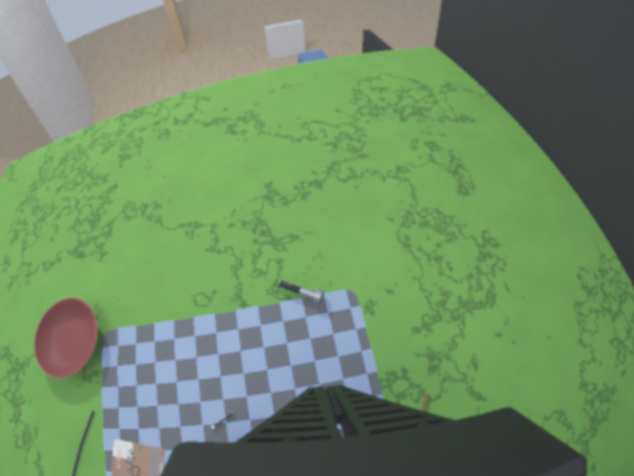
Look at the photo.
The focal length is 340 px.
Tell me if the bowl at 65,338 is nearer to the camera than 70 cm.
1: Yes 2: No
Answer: 1
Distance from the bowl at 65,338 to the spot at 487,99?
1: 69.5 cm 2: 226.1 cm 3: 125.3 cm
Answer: 1
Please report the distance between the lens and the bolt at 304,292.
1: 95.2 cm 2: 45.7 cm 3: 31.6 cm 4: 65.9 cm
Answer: 3
